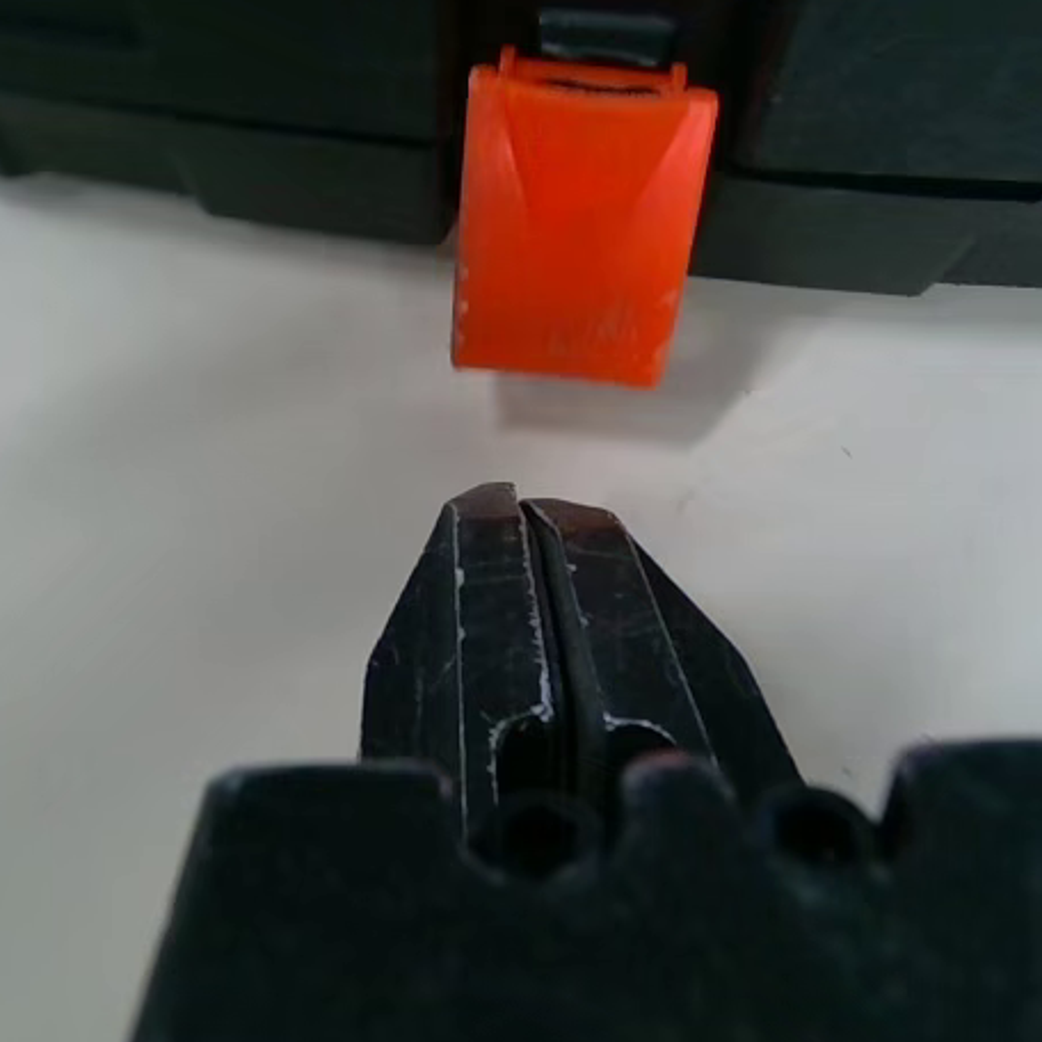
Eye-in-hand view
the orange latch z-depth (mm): 95
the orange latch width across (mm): 25
